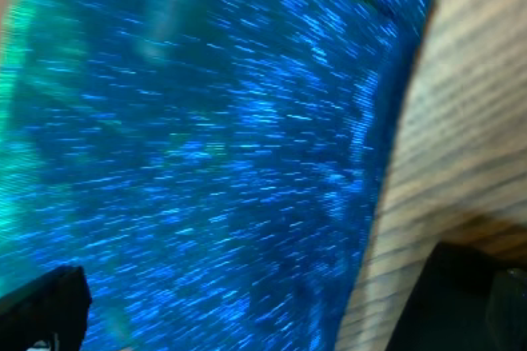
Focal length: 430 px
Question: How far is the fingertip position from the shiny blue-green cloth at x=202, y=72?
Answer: Approximately 5.6 inches

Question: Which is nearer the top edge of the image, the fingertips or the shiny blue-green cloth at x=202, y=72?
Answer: The shiny blue-green cloth at x=202, y=72

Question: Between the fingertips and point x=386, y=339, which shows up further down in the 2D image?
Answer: Point x=386, y=339

